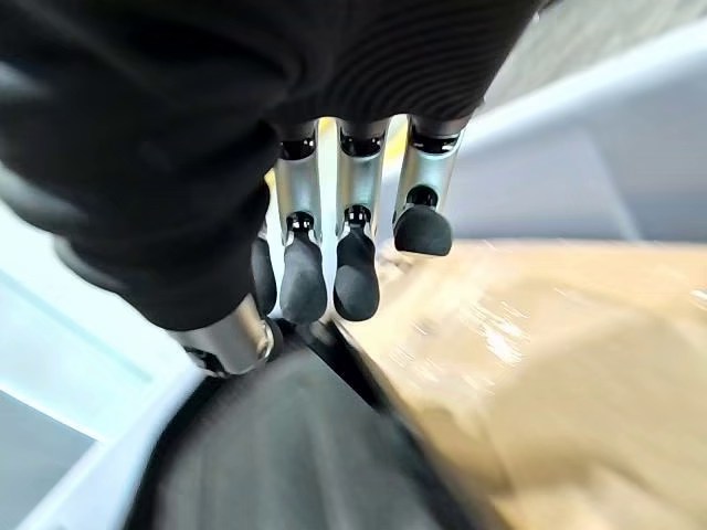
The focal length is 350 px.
which of the spot at (x=697, y=113) and the spot at (x=181, y=289) does the camera see from farther away
the spot at (x=697, y=113)
is the spot at (x=647, y=389) behind the spot at (x=323, y=30) depth-wise
yep
How far away from the viewer does the spot at (x=204, y=279) sit?
about 67 mm
From the camera, how far is the spot at (x=598, y=155)?
about 219 mm
Estimate the distance that separates the spot at (x=323, y=30) and the spot at (x=598, y=155).
about 238 mm
Does the gap between the lens and the spot at (x=492, y=73) exceed 170 mm?
nope
What's the distance between the spot at (x=647, y=389) and the spot at (x=492, y=73)?
about 165 mm
